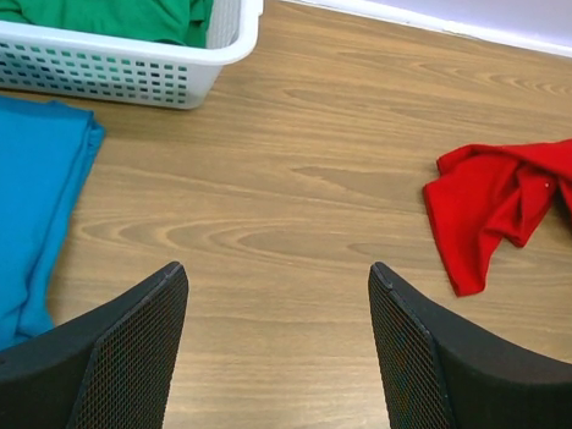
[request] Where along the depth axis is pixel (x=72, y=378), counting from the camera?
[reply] 76 mm
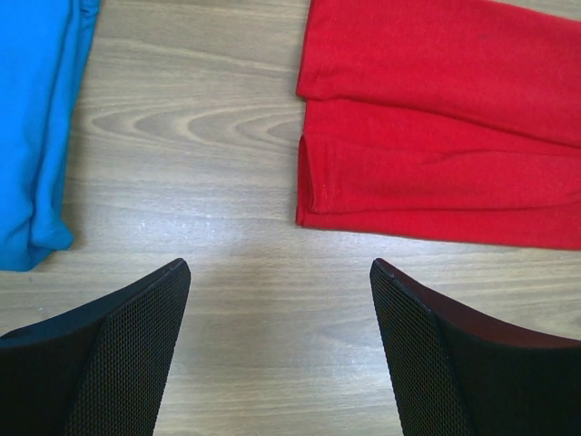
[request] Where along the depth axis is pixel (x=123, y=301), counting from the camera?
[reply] 99 mm
